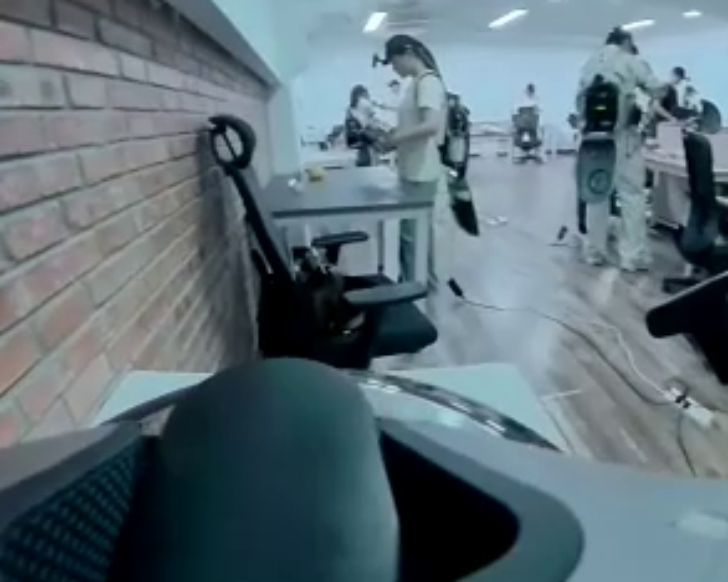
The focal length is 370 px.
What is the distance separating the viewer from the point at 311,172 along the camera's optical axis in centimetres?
224.5

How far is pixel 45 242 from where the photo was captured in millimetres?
342

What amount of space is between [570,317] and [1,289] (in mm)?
2562

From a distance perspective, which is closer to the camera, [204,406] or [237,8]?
[204,406]

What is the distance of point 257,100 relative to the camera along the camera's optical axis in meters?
2.010

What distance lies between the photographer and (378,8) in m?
4.293

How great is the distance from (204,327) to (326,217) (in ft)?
2.650

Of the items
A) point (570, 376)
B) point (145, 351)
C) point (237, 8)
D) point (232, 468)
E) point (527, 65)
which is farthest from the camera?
point (527, 65)

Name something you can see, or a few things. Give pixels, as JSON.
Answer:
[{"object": "rounded black handle", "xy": [272, 563]}]

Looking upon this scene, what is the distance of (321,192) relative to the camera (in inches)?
73.99

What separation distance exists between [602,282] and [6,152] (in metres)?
3.189

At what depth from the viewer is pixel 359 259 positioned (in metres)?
3.032

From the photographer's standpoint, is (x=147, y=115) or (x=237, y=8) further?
(x=237, y=8)

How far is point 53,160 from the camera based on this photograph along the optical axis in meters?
0.347

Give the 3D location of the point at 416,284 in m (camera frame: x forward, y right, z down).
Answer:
(1.165, 0.157, -0.017)

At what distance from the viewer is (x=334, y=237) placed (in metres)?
1.561

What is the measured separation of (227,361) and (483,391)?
33.92 inches

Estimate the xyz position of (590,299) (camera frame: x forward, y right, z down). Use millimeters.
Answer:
(2456, 1488, 84)
